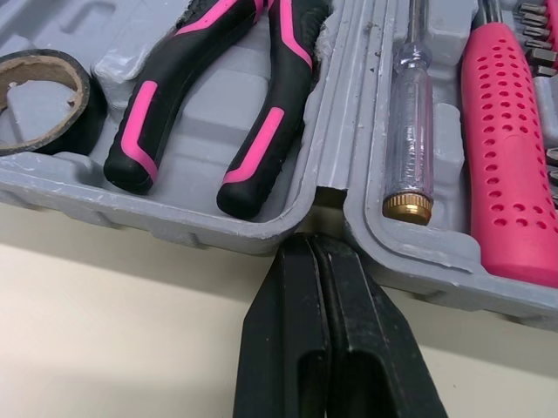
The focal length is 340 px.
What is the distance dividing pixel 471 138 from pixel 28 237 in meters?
0.14

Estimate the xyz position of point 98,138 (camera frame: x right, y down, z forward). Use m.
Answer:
(-0.058, -0.023, 0.108)

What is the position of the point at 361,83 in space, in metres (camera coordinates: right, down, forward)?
(0.024, -0.038, 0.102)

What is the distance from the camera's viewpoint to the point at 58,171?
8.6 centimetres

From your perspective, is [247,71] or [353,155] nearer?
[353,155]

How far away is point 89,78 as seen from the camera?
10.6 cm

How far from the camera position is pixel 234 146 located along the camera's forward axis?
4.28 inches

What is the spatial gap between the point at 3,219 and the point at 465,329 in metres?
0.14

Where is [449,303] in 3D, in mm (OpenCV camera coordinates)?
(45, 25, 91)

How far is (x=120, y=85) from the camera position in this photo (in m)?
0.10

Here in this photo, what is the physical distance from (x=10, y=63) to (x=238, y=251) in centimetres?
9.4

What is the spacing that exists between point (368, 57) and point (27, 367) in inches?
5.02

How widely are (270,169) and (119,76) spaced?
0.189 ft

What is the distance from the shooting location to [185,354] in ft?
0.29

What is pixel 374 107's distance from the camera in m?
0.10

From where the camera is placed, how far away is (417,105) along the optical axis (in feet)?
0.35

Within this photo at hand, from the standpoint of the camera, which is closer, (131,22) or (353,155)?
(353,155)

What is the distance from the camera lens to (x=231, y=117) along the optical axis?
0.11 metres

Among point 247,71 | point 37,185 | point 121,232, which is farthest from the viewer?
point 247,71

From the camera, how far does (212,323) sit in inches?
3.58

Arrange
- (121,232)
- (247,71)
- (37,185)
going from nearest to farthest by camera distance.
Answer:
(37,185)
(121,232)
(247,71)

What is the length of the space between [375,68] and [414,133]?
0.02 meters
